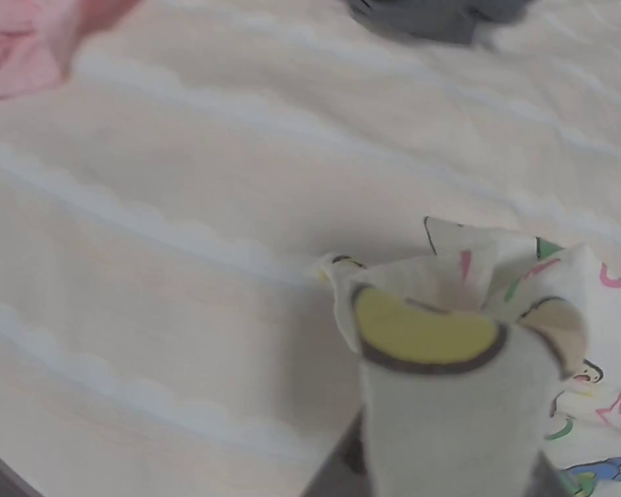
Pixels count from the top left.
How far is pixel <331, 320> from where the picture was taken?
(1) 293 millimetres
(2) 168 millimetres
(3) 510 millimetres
2
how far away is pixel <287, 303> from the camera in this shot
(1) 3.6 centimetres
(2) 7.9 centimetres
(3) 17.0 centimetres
3
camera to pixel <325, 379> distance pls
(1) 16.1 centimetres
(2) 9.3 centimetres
1
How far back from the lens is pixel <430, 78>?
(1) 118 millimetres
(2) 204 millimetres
2
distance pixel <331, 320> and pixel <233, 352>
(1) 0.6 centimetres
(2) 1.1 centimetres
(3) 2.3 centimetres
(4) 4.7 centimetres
4
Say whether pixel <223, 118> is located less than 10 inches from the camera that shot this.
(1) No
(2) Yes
2
